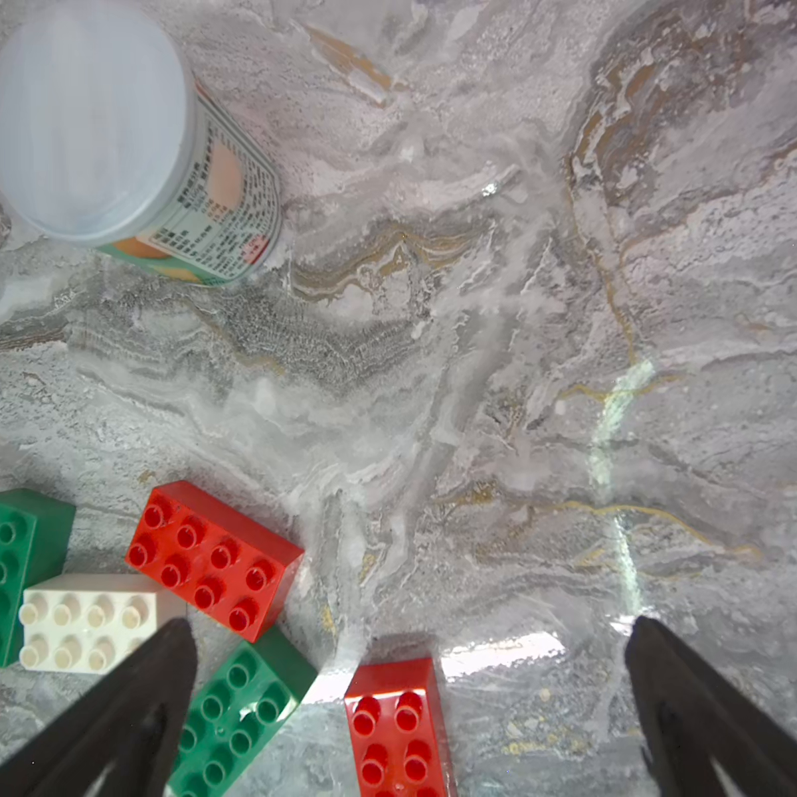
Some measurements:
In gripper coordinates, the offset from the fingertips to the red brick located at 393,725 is 0.6 cm left, 8.7 cm down and 3.3 cm forward.
